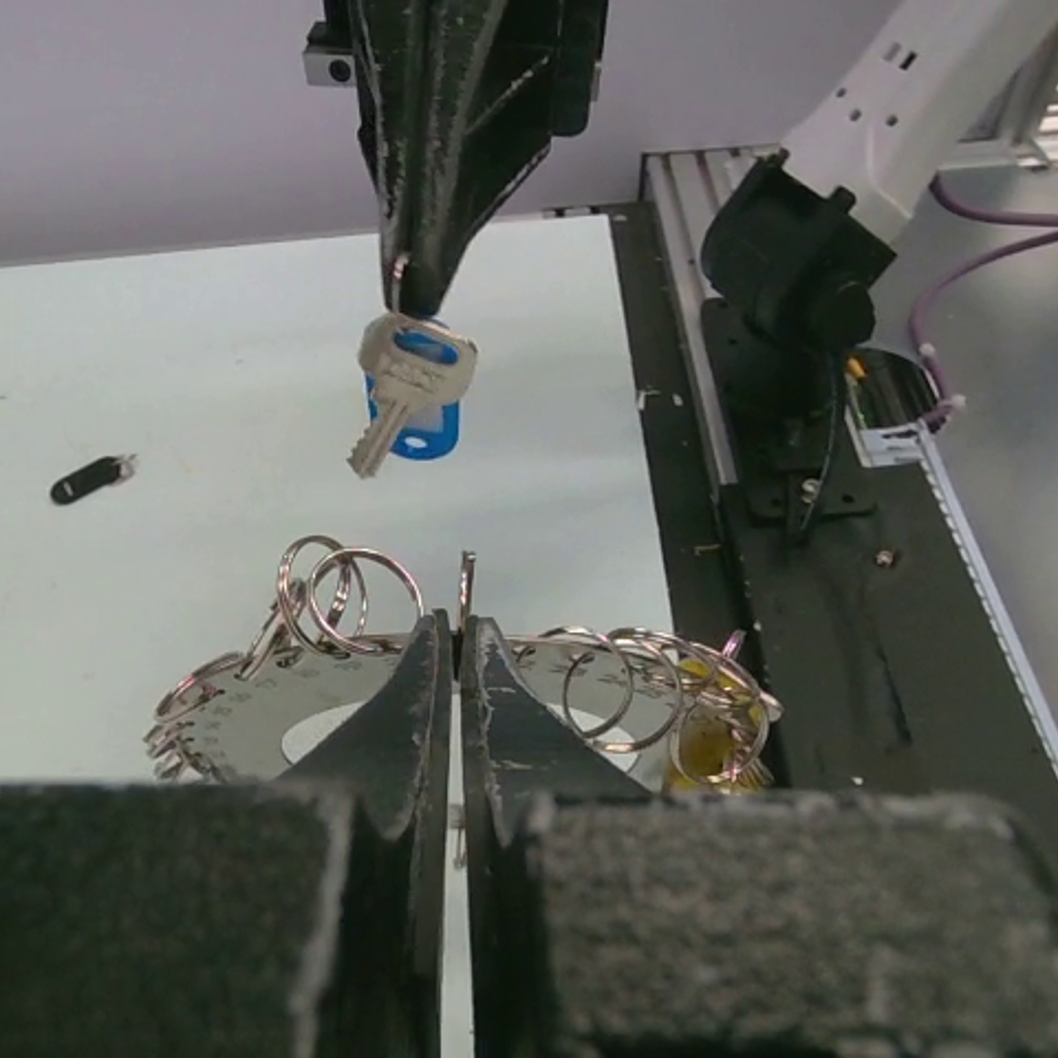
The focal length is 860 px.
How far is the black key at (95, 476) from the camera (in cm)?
54.2
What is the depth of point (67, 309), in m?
0.69
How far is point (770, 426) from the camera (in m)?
0.52
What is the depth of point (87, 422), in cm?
60.6
